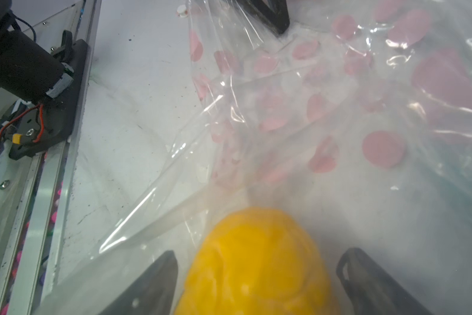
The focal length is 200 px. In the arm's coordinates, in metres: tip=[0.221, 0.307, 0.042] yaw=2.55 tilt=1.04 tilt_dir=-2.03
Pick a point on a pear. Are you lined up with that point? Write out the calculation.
Pear: at (256, 269)
Where the gripper would land if lowered straight down: (261, 261)
Gap right in the image ≈ 0.003 m
Gap up in the image ≈ -0.004 m
Image right, in the arm's axes = (cos(yaw), sin(yaw)) = (cos(2.55), sin(2.55)) = (-0.830, 0.558)
Image up, in the arm's axes = (-sin(yaw), cos(yaw)) = (-0.558, -0.830)
Move = gap right × image right + gap up × image up = 0.003 × (-0.830, 0.558) + (-0.004) × (-0.558, -0.830) = (0.000, 0.005) m
Target = tip + move = (0.221, 0.307) + (0.000, 0.005) = (0.221, 0.312) m
Distance to move = √(0.000² + 0.005²) = 0.005 m
Lined up (within 0.02 m)? 0.005 < 0.02, so yes
